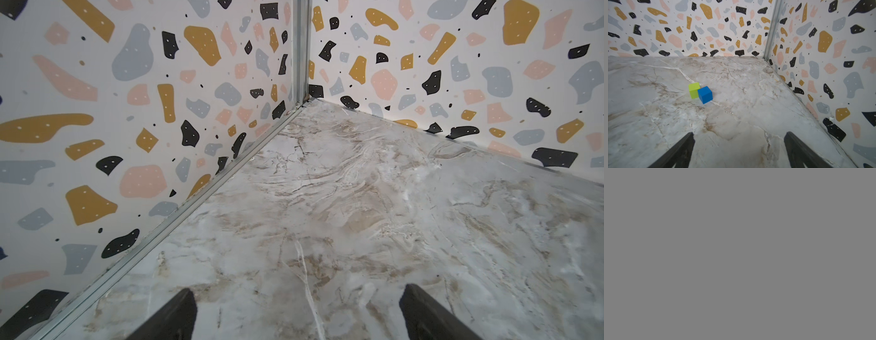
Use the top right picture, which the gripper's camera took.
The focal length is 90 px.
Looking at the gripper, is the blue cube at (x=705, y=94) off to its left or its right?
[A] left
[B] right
A

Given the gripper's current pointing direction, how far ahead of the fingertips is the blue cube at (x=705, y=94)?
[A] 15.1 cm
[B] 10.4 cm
A

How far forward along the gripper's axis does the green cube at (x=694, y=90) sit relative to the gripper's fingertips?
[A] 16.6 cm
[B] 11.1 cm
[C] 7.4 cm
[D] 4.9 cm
A

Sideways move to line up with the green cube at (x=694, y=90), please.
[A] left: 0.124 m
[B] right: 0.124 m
A

